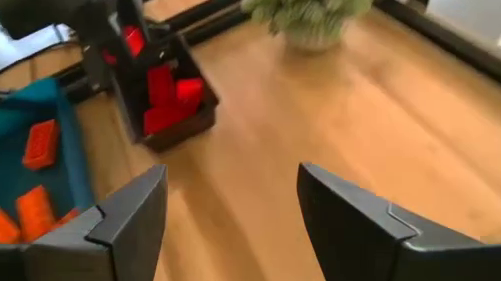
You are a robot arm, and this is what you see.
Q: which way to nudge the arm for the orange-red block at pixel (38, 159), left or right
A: left
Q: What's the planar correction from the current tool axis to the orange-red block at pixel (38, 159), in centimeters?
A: 23.1 left / 14.2 down
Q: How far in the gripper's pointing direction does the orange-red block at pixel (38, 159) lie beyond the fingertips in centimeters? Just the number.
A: 28.3
